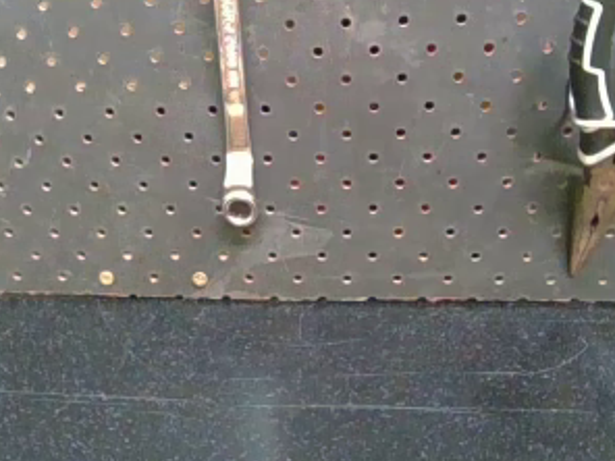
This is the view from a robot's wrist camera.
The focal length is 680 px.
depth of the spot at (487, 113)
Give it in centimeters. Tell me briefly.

In this image, the depth of the spot at (487, 113) is roughly 32.3 cm.

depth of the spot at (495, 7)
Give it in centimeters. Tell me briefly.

In this image, the depth of the spot at (495, 7) is roughly 30.3 cm.

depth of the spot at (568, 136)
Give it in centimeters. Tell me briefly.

In this image, the depth of the spot at (568, 136) is roughly 32.5 cm.

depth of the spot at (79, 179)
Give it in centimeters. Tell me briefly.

In this image, the depth of the spot at (79, 179) is roughly 34.5 cm.

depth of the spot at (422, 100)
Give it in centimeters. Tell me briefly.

In this image, the depth of the spot at (422, 100) is roughly 32.2 cm.

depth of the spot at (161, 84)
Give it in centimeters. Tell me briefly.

In this image, the depth of the spot at (161, 84) is roughly 32.3 cm.

